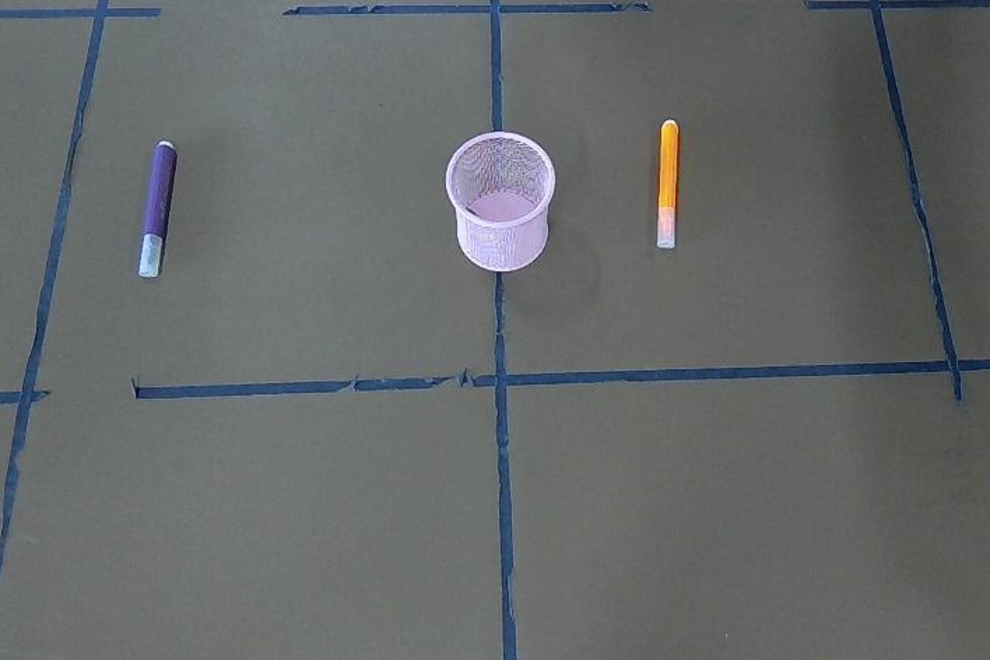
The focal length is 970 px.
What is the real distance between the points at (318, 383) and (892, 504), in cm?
49.5
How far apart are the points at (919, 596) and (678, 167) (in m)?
0.427
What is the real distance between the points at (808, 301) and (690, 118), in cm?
21.7
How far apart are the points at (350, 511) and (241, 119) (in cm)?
39.4
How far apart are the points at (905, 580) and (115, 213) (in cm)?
75.6
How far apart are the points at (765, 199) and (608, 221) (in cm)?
15.2
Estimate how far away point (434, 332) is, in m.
0.851
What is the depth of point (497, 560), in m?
0.774
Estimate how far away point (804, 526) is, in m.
0.793
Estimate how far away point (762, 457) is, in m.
0.816
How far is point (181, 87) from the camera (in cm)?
93.8
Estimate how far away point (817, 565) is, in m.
0.782
